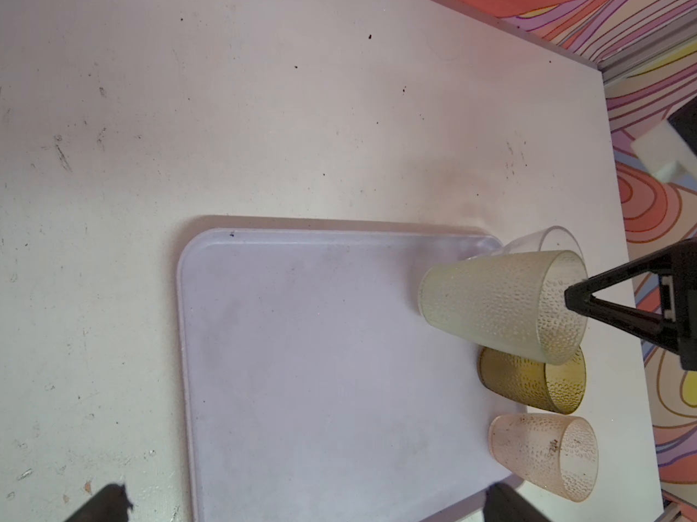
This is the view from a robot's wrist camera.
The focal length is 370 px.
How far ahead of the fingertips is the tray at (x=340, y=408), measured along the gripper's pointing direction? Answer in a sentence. The approach depth from the fingertips to the tray at (x=340, y=408) is about 0.182 metres.
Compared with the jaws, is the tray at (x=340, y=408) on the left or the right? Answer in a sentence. The tray at (x=340, y=408) is positioned to the gripper's right.
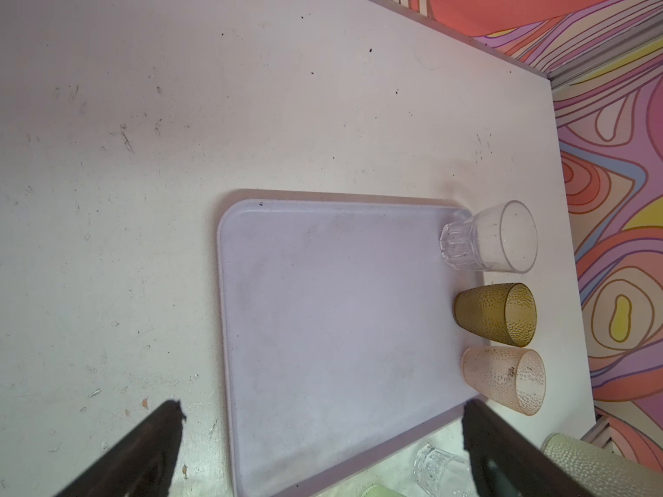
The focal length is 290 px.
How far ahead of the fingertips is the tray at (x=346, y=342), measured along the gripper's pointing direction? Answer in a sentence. The approach depth from the fingertips to the tray at (x=346, y=342) is about 0.183 metres.
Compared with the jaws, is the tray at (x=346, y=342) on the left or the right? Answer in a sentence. The tray at (x=346, y=342) is positioned to the gripper's right.
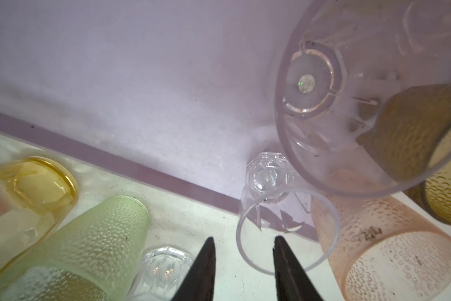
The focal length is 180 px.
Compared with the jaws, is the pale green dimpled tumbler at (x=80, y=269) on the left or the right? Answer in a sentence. The pale green dimpled tumbler at (x=80, y=269) is positioned to the gripper's left.
